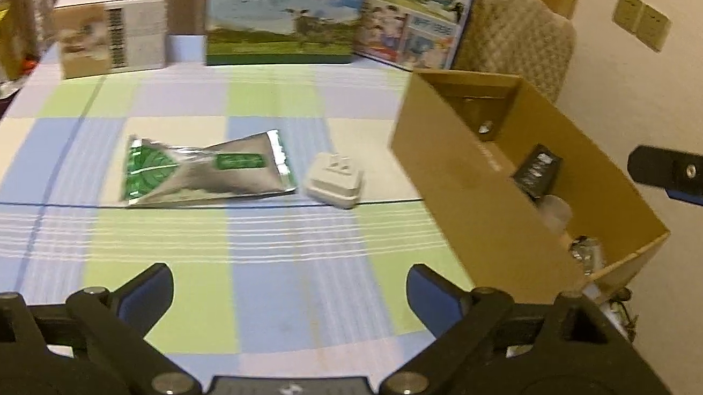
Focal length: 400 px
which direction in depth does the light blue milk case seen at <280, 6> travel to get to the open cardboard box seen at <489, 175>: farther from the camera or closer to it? closer
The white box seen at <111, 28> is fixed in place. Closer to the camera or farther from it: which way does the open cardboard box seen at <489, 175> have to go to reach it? farther
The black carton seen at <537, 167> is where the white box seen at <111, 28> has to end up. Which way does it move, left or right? right
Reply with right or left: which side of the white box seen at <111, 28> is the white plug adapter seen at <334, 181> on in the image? right
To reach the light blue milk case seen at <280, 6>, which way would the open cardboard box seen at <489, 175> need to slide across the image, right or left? left
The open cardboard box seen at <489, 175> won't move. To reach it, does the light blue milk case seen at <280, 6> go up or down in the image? down
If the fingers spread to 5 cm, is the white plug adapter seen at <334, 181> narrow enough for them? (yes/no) no
